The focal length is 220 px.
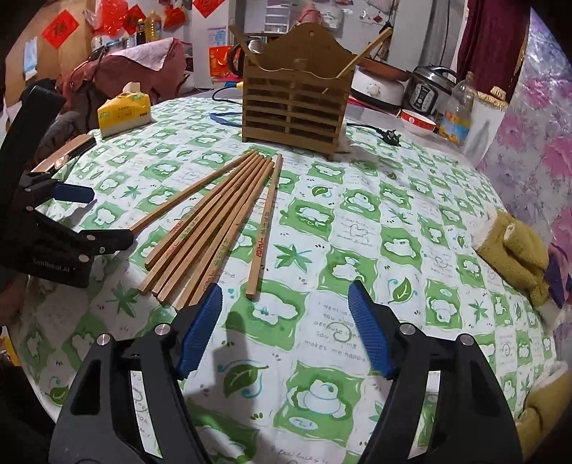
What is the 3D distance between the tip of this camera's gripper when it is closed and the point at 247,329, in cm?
3.5

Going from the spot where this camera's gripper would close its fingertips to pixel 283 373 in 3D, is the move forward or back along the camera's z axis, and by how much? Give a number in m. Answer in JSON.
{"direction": "back", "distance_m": 0.027}

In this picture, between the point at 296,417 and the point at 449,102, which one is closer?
the point at 296,417

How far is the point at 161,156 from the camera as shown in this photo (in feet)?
0.84

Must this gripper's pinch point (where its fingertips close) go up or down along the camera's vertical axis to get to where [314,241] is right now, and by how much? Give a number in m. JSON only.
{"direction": "up", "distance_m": 0.026}

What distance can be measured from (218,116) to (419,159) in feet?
1.36

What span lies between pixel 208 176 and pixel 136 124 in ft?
0.97

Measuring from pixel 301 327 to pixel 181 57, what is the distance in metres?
2.22

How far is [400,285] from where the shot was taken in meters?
0.15

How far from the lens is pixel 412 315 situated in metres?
0.13

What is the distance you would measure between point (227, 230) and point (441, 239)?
220 mm

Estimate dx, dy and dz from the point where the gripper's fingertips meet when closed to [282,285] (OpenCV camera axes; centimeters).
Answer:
(-0.4, 0.2, 1.7)

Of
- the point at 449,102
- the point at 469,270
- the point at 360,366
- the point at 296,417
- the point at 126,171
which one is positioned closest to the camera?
the point at 296,417

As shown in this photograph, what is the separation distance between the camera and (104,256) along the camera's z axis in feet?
0.44

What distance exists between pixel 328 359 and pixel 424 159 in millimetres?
425

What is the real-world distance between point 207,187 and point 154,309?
138 mm

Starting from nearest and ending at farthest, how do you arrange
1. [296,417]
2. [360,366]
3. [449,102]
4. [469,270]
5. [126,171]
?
[296,417], [360,366], [469,270], [126,171], [449,102]

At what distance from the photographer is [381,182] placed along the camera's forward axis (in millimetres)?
264

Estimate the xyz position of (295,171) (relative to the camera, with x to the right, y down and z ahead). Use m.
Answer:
(0.011, -0.067, 0.256)

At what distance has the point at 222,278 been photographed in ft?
0.47

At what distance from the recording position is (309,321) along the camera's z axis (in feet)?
0.42

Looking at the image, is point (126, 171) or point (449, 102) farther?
point (449, 102)

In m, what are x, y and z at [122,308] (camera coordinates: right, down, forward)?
(-0.111, 0.054, 0.110)

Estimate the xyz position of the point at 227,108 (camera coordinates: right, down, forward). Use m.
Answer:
(-0.137, -0.279, 0.444)

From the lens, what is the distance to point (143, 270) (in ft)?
0.45

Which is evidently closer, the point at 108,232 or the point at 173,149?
the point at 108,232

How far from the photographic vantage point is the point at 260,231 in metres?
0.18
